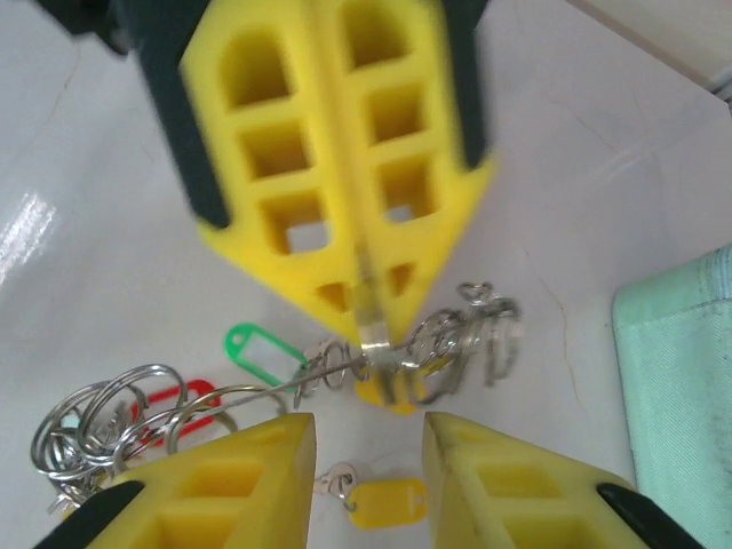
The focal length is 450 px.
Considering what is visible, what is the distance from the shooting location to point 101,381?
204mm

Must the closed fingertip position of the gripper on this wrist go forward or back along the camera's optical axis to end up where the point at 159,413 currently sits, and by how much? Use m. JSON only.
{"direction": "forward", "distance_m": 0.113}

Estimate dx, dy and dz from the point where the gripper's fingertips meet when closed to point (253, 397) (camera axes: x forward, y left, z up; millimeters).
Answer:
(130, 56, -28)

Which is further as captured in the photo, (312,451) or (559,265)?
(559,265)

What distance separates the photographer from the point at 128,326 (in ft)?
0.713

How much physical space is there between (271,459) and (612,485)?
0.051 metres

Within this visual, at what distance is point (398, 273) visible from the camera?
8.2cm

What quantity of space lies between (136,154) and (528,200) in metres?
0.287

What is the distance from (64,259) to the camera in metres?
0.217

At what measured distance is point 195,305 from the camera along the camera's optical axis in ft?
0.765

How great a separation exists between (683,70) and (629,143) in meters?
0.247

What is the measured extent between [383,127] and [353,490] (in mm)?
202

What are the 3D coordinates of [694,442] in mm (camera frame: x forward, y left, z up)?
(272, -202, -102)

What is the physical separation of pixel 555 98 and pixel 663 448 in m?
0.322

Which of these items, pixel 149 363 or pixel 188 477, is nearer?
pixel 188 477

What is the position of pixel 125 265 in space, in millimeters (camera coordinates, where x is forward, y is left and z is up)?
(227, 121, 4)

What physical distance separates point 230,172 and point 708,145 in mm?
651

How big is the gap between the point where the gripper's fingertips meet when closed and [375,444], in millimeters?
161

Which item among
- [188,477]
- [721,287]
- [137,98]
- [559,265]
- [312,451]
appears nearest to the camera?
[188,477]

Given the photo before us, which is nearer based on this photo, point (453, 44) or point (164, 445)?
point (453, 44)

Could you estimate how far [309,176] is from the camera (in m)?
0.072

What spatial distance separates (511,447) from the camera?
0.244ft

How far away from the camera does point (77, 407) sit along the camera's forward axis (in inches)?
7.63

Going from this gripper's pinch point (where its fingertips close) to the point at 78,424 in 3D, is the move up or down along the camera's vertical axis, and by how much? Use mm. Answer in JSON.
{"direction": "down", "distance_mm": 30}

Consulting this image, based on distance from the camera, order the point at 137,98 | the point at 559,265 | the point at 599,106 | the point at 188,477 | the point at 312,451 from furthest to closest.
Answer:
the point at 599,106, the point at 559,265, the point at 137,98, the point at 312,451, the point at 188,477

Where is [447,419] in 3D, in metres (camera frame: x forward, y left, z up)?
(0.086, -0.016, -0.028)

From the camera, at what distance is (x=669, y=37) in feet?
1.926
